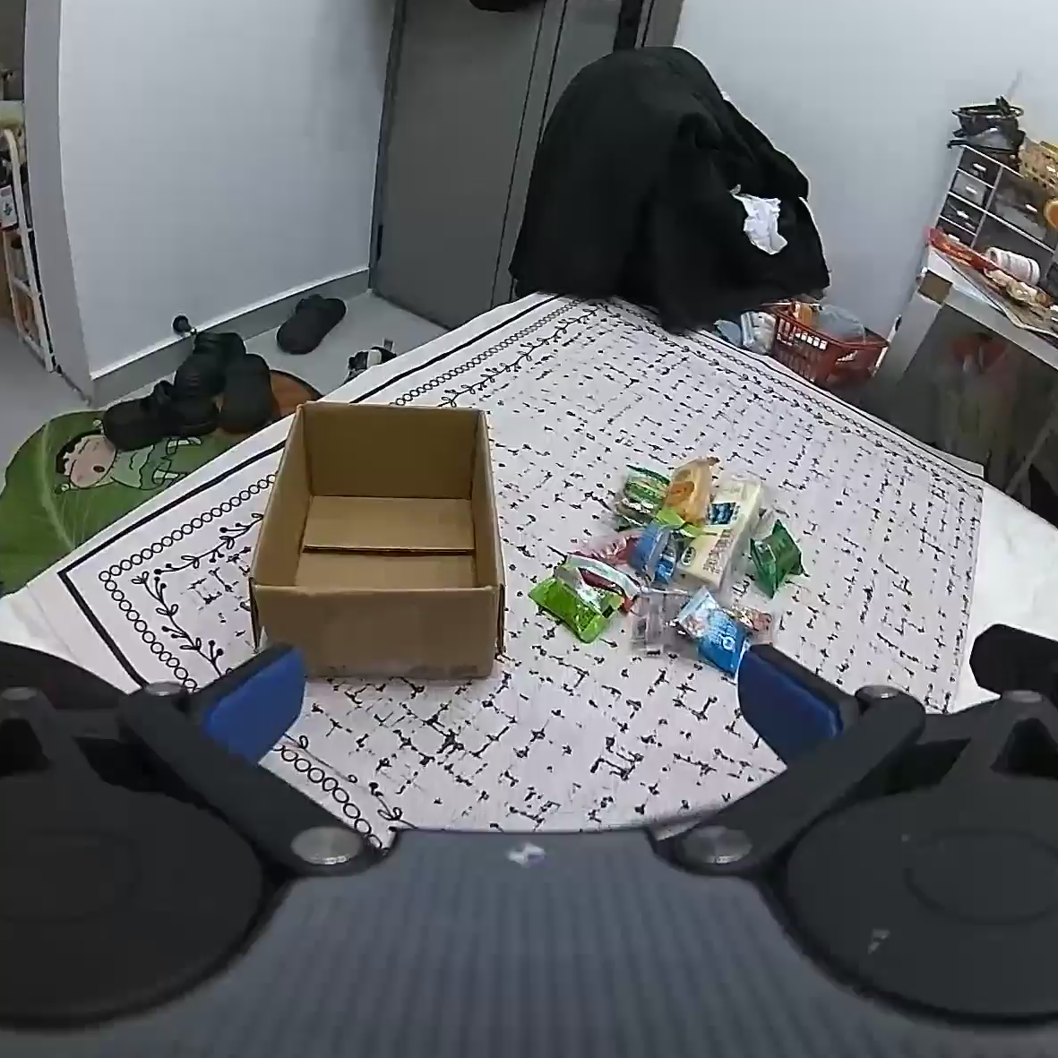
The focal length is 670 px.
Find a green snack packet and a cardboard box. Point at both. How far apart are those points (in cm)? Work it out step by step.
Green snack packet: pixel (586, 606), depth ≈ 49.0 cm
Cardboard box: pixel (377, 571), depth ≈ 50.9 cm
Difference across the image ≈ 16.2 cm
Depth difference = 50.9 - 49.0 = 1.9 cm
Distance = √(difference across the image² + depth difference²) = √(16.2² + 1.9²) = 16.3 cm
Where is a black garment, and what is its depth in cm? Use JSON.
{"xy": [631, 210], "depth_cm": 82.9}
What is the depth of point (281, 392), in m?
1.438
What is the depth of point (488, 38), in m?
1.321
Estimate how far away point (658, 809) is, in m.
0.364
